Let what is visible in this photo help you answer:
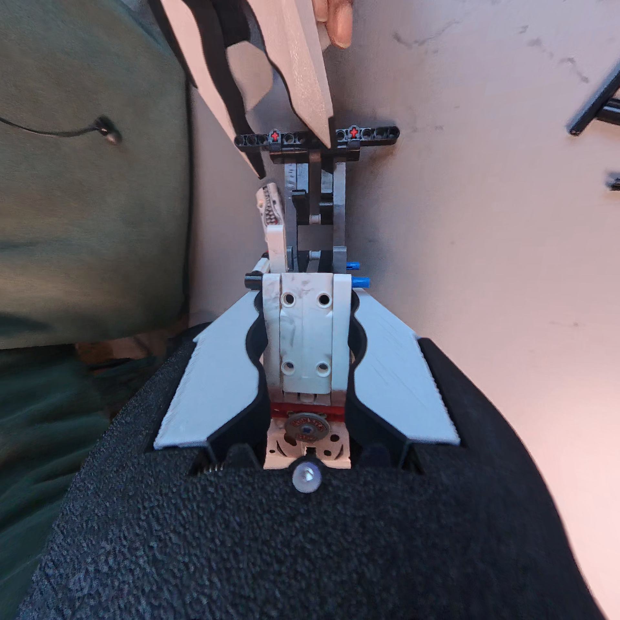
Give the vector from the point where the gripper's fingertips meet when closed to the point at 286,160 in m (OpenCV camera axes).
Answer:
(-0.015, -0.081, 0.014)

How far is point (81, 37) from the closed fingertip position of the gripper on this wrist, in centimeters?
31.5

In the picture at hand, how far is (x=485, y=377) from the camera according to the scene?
0.495 ft

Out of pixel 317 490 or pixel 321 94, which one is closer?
pixel 317 490

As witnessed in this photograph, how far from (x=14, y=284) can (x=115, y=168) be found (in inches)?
5.70

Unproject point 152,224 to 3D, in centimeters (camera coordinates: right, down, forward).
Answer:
(-18.3, -9.9, 30.1)

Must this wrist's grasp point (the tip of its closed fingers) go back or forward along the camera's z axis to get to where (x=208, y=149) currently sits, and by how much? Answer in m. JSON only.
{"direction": "forward", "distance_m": 0.147}

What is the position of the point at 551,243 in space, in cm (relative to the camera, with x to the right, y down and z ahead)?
(11.6, -3.2, 12.5)

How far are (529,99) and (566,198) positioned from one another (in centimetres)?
5.1

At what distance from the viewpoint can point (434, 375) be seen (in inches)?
3.13

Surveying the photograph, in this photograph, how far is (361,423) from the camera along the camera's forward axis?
7.2cm

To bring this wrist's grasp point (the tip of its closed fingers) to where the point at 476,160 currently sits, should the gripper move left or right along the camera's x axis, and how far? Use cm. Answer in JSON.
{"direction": "right", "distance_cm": 8.9}

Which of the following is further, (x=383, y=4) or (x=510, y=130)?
(x=383, y=4)

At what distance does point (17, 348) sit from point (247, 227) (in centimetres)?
25.9

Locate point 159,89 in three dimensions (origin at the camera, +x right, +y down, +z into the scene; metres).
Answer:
(-0.159, -0.232, 0.274)

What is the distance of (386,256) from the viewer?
0.591 ft

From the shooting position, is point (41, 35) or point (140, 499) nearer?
point (140, 499)

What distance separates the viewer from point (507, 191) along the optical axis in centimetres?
13.3

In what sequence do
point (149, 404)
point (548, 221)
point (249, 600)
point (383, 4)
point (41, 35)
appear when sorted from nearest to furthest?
1. point (249, 600)
2. point (149, 404)
3. point (548, 221)
4. point (383, 4)
5. point (41, 35)

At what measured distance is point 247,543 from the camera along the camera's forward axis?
0.043 metres

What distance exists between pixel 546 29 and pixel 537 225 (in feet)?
0.281

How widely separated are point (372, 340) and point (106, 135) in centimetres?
33.2

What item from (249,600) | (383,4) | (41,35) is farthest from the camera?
(41,35)

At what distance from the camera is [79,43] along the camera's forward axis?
0.760 feet

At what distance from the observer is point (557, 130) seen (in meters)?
0.119

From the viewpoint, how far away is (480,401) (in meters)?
0.072

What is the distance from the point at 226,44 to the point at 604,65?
196mm
